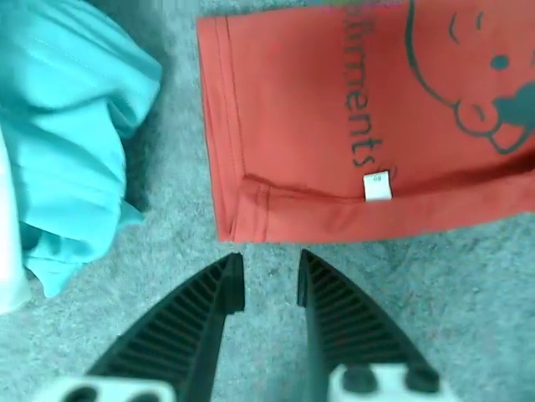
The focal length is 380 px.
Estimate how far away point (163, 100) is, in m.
0.220
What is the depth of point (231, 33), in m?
0.207
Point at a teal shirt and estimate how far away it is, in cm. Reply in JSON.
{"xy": [80, 87], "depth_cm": 17.6}
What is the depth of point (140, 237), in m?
0.239
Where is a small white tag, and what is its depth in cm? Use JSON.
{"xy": [378, 182], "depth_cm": 22.5}
